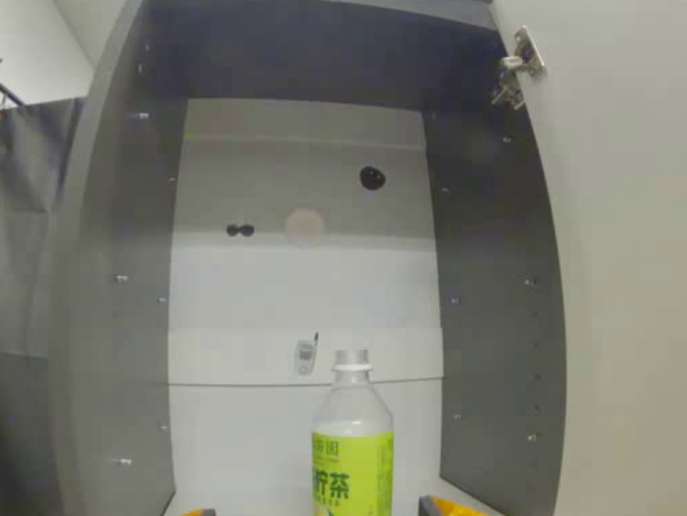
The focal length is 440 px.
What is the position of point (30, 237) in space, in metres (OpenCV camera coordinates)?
(-0.777, -0.069, 0.883)

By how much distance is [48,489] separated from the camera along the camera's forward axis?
0.655 metres

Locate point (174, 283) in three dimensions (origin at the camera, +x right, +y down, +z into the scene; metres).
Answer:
(-0.216, 0.037, 0.528)

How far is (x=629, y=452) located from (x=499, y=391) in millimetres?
204

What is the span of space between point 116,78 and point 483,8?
407 millimetres

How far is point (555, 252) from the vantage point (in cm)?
35.2

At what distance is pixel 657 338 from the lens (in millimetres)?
228

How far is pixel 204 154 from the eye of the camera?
586mm

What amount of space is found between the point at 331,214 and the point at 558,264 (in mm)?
342

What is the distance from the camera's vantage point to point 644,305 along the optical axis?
0.245m

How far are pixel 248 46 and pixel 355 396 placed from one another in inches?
17.96

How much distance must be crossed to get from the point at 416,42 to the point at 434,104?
174 millimetres

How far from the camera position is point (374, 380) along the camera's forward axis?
563mm

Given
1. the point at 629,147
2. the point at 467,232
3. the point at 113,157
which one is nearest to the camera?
the point at 629,147

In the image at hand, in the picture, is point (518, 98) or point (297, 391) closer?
point (518, 98)

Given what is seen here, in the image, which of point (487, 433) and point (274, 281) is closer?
point (487, 433)

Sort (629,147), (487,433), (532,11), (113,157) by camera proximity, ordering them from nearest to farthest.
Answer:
1. (629,147)
2. (113,157)
3. (532,11)
4. (487,433)

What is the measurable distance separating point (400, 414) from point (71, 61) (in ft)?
9.969

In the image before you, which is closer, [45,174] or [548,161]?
[548,161]

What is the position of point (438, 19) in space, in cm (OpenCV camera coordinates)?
(10.9, -29.3, 40.0)

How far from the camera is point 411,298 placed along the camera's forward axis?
604 millimetres

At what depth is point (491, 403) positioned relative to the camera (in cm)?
44.5

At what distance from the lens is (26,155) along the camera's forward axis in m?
0.970
